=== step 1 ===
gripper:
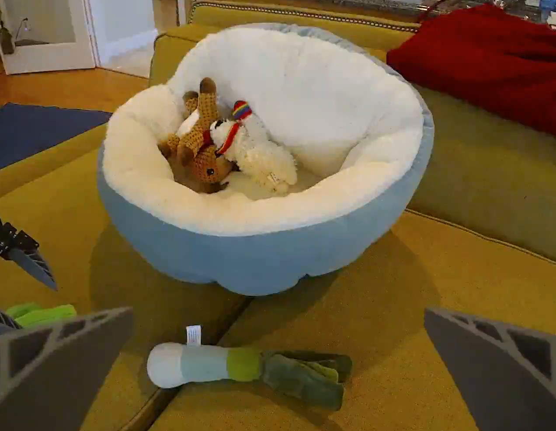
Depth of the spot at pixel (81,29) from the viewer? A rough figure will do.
Looks like 11 feet.
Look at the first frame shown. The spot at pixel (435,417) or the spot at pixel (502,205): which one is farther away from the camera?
The spot at pixel (502,205) lies farther out.
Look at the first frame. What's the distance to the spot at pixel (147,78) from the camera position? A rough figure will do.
I'd estimate 11 feet.
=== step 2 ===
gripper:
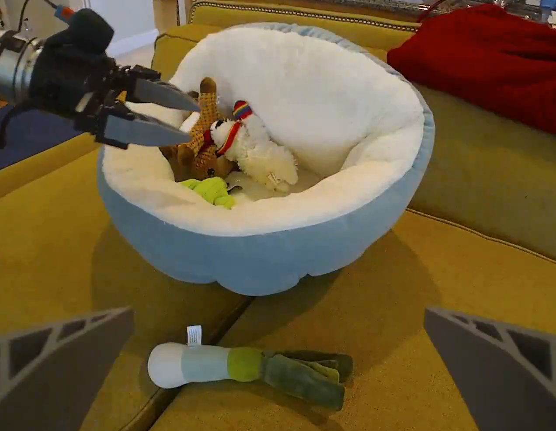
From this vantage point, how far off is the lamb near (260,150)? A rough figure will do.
It's 2 feet away.
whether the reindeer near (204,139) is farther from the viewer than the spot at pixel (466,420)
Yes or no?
Yes
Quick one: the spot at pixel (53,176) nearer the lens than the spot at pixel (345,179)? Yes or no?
No
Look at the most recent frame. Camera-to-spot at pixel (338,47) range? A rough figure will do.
About 2 feet from the camera.
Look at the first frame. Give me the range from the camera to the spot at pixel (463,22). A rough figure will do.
I'd estimate 3 feet.
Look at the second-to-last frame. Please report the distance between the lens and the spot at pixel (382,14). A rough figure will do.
Around 5 feet.
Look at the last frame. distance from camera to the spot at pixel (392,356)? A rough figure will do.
Maybe 2 feet.
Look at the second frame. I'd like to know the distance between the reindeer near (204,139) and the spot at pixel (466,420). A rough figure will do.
Straight line: 2 feet.
